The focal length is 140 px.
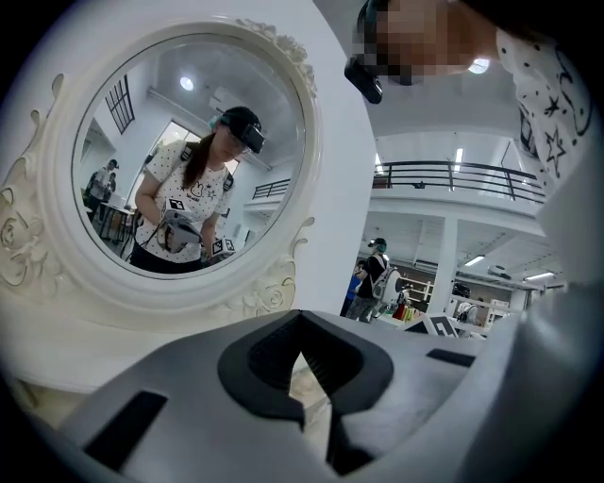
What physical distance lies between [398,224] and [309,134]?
12.139 ft

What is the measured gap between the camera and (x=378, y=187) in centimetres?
298.8

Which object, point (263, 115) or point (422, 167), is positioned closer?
point (263, 115)

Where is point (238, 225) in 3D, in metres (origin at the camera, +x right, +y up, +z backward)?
(-0.125, 0.031, -0.268)

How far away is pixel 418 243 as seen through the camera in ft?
11.49

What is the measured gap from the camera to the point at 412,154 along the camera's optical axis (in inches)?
124.60

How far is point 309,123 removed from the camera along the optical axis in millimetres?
324

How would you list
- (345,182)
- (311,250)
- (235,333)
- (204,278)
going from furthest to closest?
(345,182)
(311,250)
(204,278)
(235,333)

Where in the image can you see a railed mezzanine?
[463,174]

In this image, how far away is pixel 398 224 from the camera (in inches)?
126.33

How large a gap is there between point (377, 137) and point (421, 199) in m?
2.77

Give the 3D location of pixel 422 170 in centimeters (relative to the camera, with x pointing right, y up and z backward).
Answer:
(298.9, 177.3, -268.3)

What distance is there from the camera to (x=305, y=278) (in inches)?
16.63

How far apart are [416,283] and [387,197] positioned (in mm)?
4615

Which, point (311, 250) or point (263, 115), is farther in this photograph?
point (311, 250)

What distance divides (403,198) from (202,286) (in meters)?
3.24

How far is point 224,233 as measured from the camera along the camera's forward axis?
25.0 cm

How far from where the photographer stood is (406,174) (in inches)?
114.73
